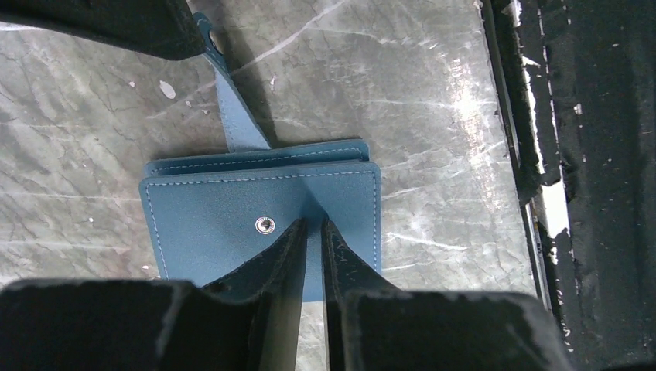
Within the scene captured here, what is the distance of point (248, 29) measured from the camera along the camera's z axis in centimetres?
13.6

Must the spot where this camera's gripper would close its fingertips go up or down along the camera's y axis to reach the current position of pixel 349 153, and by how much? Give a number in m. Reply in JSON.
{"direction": "up", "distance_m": 0.033}

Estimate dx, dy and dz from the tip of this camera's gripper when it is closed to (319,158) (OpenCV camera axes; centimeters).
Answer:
(0.3, -3.1, 0.0)

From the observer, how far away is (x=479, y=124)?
148mm

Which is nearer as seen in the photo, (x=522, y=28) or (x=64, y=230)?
(x=522, y=28)

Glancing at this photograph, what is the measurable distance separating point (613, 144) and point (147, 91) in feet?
0.685

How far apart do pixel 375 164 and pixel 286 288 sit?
7.7cm

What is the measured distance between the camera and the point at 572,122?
0.146 metres

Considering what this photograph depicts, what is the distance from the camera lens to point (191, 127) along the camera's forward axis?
0.497 feet

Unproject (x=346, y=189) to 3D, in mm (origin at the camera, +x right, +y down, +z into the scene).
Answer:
(8, 1, 145)

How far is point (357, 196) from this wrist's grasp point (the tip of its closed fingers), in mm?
24

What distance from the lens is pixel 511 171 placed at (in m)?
0.156

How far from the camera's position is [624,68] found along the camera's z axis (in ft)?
0.448

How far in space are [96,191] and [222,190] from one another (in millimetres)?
71

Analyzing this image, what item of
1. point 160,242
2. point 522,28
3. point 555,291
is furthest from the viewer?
point 555,291

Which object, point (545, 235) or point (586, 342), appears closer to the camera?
point (545, 235)

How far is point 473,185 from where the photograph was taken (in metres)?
0.159

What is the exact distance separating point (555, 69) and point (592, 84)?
0.018 meters

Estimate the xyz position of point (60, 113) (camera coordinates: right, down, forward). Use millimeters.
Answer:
(-121, -34, 150)

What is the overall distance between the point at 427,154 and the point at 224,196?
9.3 centimetres

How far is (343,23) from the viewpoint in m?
0.135

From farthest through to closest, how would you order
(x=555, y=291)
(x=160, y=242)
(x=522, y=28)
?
(x=555, y=291) > (x=160, y=242) > (x=522, y=28)

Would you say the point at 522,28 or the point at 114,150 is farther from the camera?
the point at 114,150

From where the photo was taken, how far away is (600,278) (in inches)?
6.86

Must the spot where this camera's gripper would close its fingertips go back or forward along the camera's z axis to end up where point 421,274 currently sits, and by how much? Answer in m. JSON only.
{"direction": "forward", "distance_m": 0.028}

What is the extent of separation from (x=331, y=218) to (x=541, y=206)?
103 mm

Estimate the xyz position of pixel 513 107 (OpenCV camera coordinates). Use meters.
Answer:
(0.081, -0.035, 0.145)
